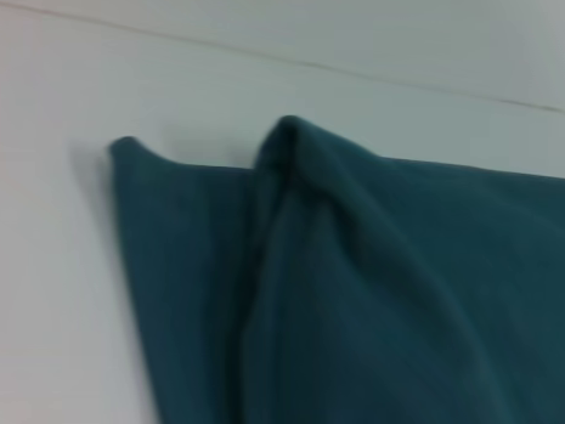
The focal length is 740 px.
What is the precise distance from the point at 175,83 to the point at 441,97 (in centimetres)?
16.8

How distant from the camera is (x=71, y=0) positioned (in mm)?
347

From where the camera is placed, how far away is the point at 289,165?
0.29 metres

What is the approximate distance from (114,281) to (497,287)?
6.51 inches

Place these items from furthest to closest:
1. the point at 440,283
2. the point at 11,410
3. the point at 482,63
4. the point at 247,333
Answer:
the point at 482,63 → the point at 440,283 → the point at 247,333 → the point at 11,410

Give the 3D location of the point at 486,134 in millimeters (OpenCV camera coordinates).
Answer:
(116, -44, 423)

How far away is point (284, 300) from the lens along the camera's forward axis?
26.2cm

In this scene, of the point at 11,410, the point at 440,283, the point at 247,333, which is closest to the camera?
the point at 11,410

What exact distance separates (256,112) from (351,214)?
0.10 m

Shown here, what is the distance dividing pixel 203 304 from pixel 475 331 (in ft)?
0.37

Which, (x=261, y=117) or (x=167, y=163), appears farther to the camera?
(x=261, y=117)

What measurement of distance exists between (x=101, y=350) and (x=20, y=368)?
0.03 metres

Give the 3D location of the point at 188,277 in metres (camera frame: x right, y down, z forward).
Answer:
(-0.033, 0.023, 0.259)

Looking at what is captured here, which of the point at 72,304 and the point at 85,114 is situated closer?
the point at 72,304

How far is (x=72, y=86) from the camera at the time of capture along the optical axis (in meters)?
0.31

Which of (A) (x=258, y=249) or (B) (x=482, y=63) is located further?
(B) (x=482, y=63)

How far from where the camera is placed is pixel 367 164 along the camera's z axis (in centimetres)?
33.0

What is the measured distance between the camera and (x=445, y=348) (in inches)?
11.01

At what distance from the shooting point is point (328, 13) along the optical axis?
44.2 centimetres

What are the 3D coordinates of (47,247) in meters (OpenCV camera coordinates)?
(-0.078, 0.012, 0.249)

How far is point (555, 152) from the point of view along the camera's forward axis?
1.451ft

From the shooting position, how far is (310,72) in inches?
15.38

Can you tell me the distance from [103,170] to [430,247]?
141mm
